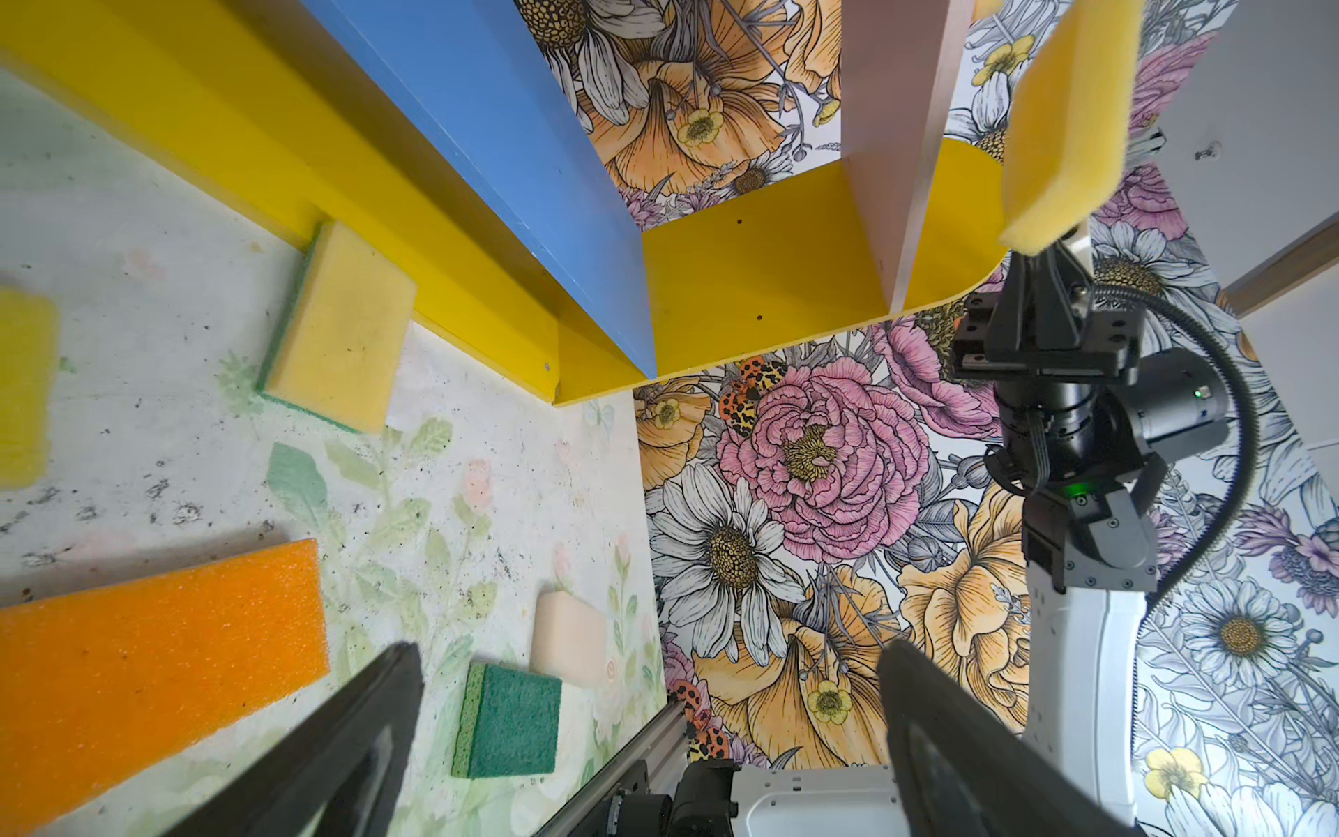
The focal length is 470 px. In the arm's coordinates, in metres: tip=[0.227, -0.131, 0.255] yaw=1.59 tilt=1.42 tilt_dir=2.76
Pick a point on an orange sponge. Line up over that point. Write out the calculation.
Orange sponge: pixel (137, 664)
Where the gripper would land: left of the image
Error right in the image ~ 0.021 m
Error up in the image ~ 0.025 m
Image right, in the arm's axes = (cos(yaw), sin(yaw)) = (cos(1.59), sin(1.59)) = (-0.019, 1.000)
Image up, in the arm's axes = (-sin(yaw), cos(yaw)) = (-1.000, -0.019)
Move = error right * image right + error up * image up = 0.021 * (-0.019, 1.000) + 0.025 * (-1.000, -0.019) = (-0.025, 0.021) m
Target = tip + move = (0.227, -0.131) + (-0.025, 0.021) = (0.202, -0.110) m
Distance to move = sqrt((-0.025)**2 + 0.021**2) = 0.033 m
Lined up already (within 0.02 m)? 0.033 >= 0.02, so no
